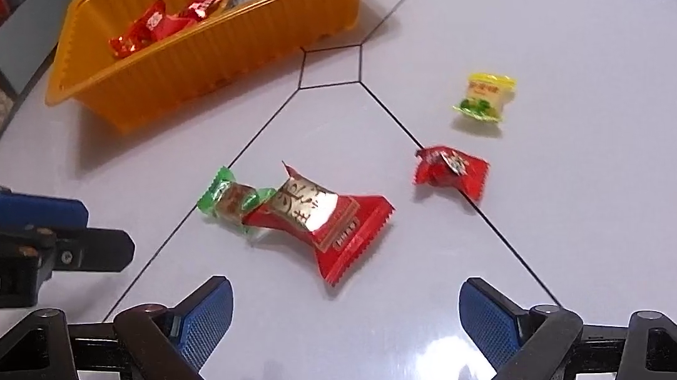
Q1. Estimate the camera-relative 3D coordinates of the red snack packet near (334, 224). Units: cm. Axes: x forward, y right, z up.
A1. 22.2, -0.5, -2.5

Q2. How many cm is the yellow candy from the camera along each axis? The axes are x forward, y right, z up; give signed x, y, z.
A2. 27.4, 8.7, 4.8

